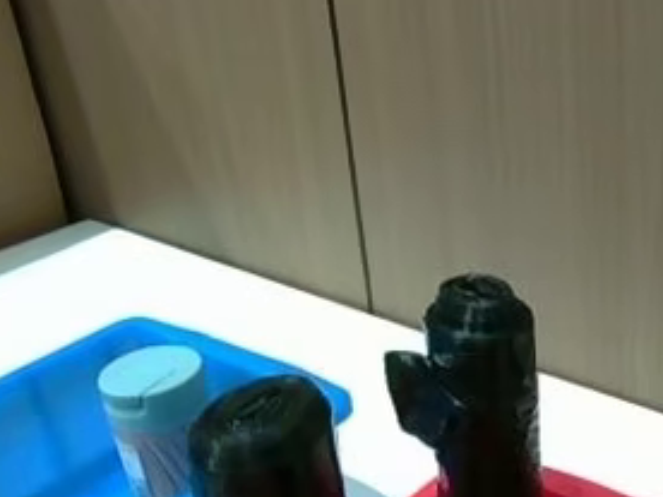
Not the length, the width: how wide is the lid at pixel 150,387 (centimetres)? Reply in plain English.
The width of the lid at pixel 150,387 is 4.9 cm.
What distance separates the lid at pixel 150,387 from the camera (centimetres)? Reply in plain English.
Along the camera's viewing axis, the lid at pixel 150,387 is 44.4 cm out.
